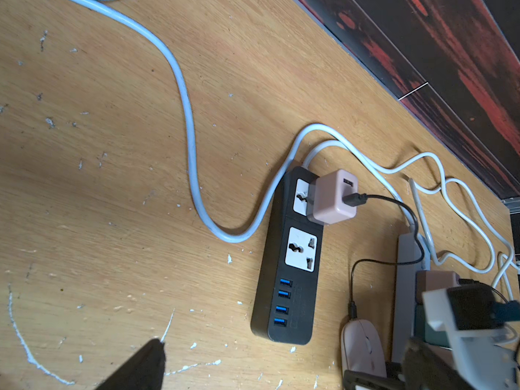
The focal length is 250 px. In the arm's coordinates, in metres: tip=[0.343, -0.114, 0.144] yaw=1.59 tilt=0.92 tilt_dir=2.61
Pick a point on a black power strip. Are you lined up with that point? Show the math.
Black power strip: at (285, 296)
Going straight down, the gripper lands at: (185, 315)
Gap right in the picture: about 0.078 m
Gap up in the picture: about 0.012 m
Picture right, in the arm's axes = (cos(yaw), sin(yaw)) = (cos(1.59), sin(1.59)) = (-0.019, 1.000)
Picture up, in the arm's axes = (-sin(yaw), cos(yaw)) = (-1.000, -0.019)
Move = gap right * picture right + gap up * picture up = 0.078 * (-0.019, 1.000) + 0.012 * (-1.000, -0.019) = (-0.013, 0.078) m
Goal = tip + move = (0.343, -0.114) + (-0.013, 0.078) = (0.330, -0.036) m
Distance to move = sqrt((-0.013)^2 + 0.078^2) = 0.079 m
Lined up (within 0.02 m)? 0.079 >= 0.02, so no
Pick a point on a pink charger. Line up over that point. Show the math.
Pink charger: at (337, 184)
Going straight down, the gripper lands at: (185, 315)
Gap right in the picture: about 0.099 m
Gap up in the picture: about 0.102 m
Picture right, in the arm's axes = (cos(yaw), sin(yaw)) = (cos(1.59), sin(1.59)) = (-0.019, 1.000)
Picture up, in the arm's axes = (-sin(yaw), cos(yaw)) = (-1.000, -0.019)
Move = gap right * picture right + gap up * picture up = 0.099 * (-0.019, 1.000) + 0.102 * (-1.000, -0.019) = (-0.104, 0.097) m
Goal = tip + move = (0.343, -0.114) + (-0.104, 0.097) = (0.239, -0.017) m
Distance to move = sqrt((-0.104)^2 + 0.097^2) = 0.142 m
Lined up before the move (within 0.02 m)? 0.142 >= 0.02, so no
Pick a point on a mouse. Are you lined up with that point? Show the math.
Mouse: at (361, 347)
Going straight down, the gripper lands at: (185, 315)
Gap right in the picture: about 0.189 m
Gap up in the picture: about -0.041 m
Picture right, in the arm's axes = (cos(yaw), sin(yaw)) = (cos(1.59), sin(1.59)) = (-0.019, 1.000)
Picture up, in the arm's axes = (-sin(yaw), cos(yaw)) = (-1.000, -0.019)
Move = gap right * picture right + gap up * picture up = 0.189 * (-0.019, 1.000) + (-0.041) * (-1.000, -0.019) = (0.037, 0.190) m
Goal = tip + move = (0.343, -0.114) + (0.037, 0.190) = (0.380, 0.076) m
Distance to move = sqrt(0.037^2 + 0.190^2) = 0.194 m
Lined up (within 0.02 m)? 0.194 >= 0.02, so no
